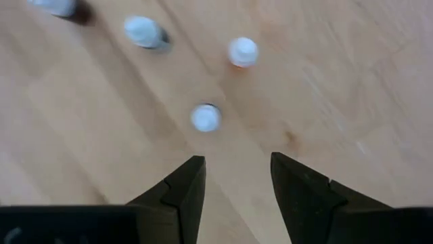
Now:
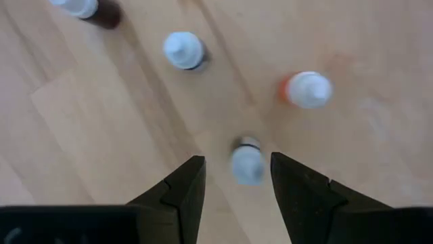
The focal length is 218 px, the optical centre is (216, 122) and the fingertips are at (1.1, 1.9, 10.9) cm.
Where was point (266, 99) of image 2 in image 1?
[219, 68]
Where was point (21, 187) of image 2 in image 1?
[26, 180]
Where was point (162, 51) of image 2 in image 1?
[127, 36]
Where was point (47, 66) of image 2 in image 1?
[35, 63]
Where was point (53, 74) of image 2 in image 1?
[41, 70]
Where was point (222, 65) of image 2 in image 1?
[181, 45]
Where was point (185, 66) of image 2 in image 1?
[144, 44]
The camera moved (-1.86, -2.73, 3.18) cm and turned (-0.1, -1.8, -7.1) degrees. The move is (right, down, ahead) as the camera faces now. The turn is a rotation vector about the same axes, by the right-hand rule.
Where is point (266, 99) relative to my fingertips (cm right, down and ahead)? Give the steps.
Same point in image 1: (219, 68)
Lens distortion: small
With the camera's turn undone = (219, 68) rotated by (0.1, 1.8, 7.1) degrees = (233, 69)
Parallax in x = 233 - 266 = -33 px
Pixels from centre = 233 - 216 = 17 px
Depth = (focal length * move right - pixels from centre * move ahead) / parallax = (218 * (-1.86) - 17 * 3.18) / (-33) = (-405.48 - 54.06) / (-33) = -459.54 / (-33) = 13.9 cm
Right of the camera = (x - centre x) * depth / focal length = (266 - 216) * 13.9 / 218 = 3.2 cm
Down from the camera = (y - centre y) * depth / focal length = (99 - 122) * 13.9 / 218 = -1.5 cm
Offset = (right, down, depth) - fingertips = (3.2, -1.5, 13.9) - (1.1, 1.9, 10.9) = (2.1, -3.4, 3.0) cm
If I closed now, would that point be between the fingertips? no
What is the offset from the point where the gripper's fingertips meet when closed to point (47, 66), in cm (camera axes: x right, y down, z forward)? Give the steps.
Same point in image 1: (35, 63)
Lens distortion: small
With the camera's turn undone = (35, 63) rotated by (0.1, 1.8, 7.1) degrees = (55, 43)
Parallax in y = 43 - 66 = -23 px
Pixels from centre = 43 - 122 = -79 px
Depth = (focal length * move down - pixels from centre * move ahead) / parallax = (218 * (-2.73) - (-79) * 3.18) / (-23) = (-595.14 - (-251.22)) / (-23) = -343.92 / (-23) = 15.0 cm
Right of the camera: about -11.8 cm
Down from the camera: about -4.0 cm
Offset = (right, down, depth) - fingertips = (-11.8, -4.0, 15.0) - (1.1, 1.9, 10.9) = (-12.9, -5.9, 4.1) cm
If I closed now, would that point be between the fingertips? no
